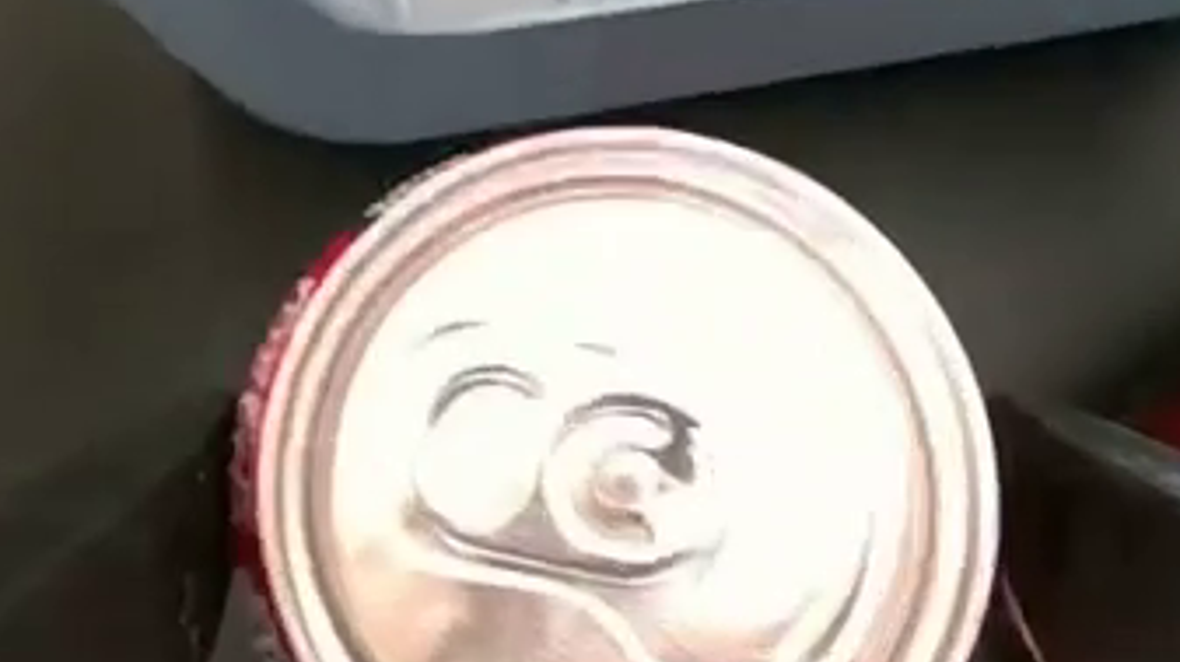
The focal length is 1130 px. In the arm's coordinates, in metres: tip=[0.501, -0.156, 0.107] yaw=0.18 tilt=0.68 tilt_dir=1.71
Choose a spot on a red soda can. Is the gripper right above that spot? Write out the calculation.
Red soda can: pixel (618, 467)
Spot straight below the gripper: (614, 444)
Offset right in the picture ≈ -0.003 m
Offset up in the picture ≈ -0.006 m
Picture right, in the arm's axes = (cos(yaw), sin(yaw)) = (cos(0.18), sin(0.18)) = (0.984, 0.179)
Picture up, in the arm's axes = (-sin(yaw), cos(yaw)) = (-0.179, 0.984)
Move = offset right · picture right + offset up · picture up = -0.003 · (0.984, 0.179) + (-0.006) · (-0.179, 0.984) = (-0.002, -0.006) m
Target = tip + move = (0.501, -0.156) + (-0.002, -0.006) = (0.499, -0.162) m
Distance to move = √((-0.002)² + (-0.006)²) = 0.006 m
Lined up (within 0.02 m)? 0.006 < 0.02, so yes
